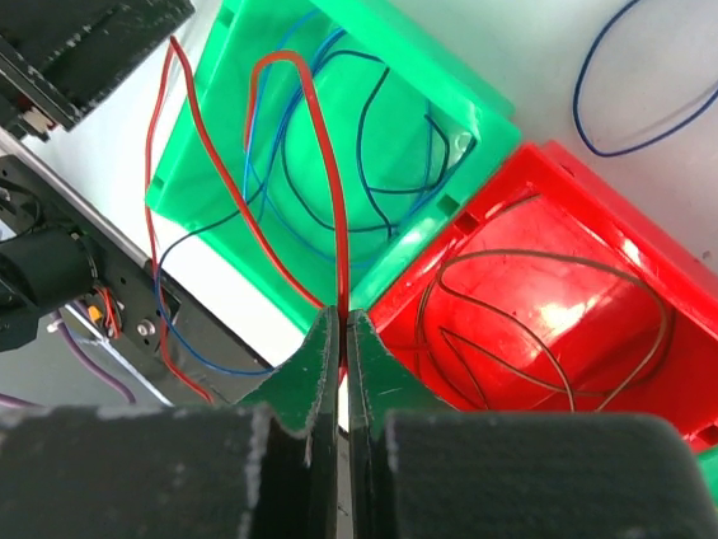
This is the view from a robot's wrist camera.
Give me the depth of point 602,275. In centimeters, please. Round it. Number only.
24

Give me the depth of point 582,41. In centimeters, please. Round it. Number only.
21

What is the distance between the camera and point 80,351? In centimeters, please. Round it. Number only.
47

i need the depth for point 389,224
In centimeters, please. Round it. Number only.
28

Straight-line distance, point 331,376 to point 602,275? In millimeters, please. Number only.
197

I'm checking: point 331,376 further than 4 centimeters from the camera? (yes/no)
yes

